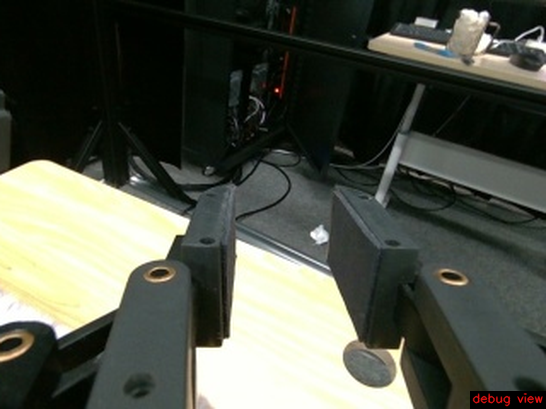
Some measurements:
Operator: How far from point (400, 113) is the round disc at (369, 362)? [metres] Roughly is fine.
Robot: 1.7 m
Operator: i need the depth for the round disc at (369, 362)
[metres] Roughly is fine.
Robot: 0.4 m
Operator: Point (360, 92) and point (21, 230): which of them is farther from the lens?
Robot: point (360, 92)
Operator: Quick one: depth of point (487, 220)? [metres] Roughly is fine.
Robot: 1.8 m
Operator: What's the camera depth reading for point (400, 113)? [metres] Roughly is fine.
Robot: 1.8 m
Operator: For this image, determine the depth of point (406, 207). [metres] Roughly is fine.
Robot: 1.8 m
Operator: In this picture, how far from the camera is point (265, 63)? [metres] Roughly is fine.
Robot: 1.8 m
